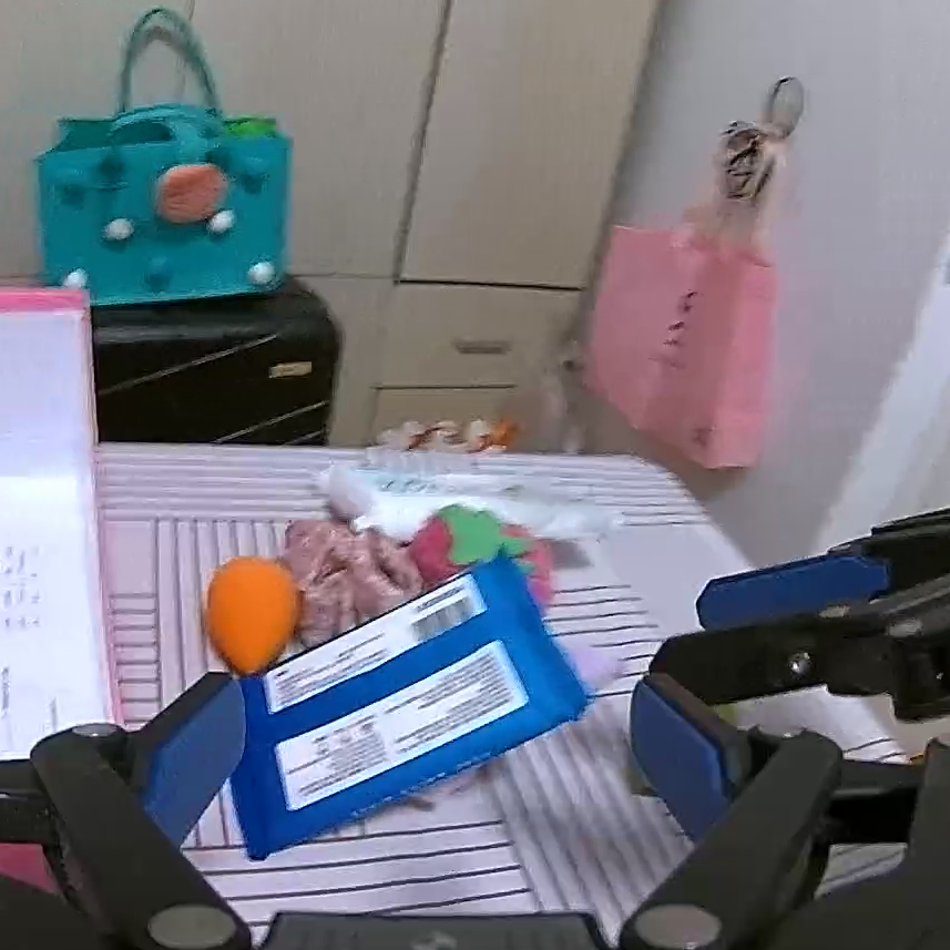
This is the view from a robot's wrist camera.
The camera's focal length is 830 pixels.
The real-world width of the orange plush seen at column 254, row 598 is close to 1.6 inches.
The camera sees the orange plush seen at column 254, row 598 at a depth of 13.4 inches.
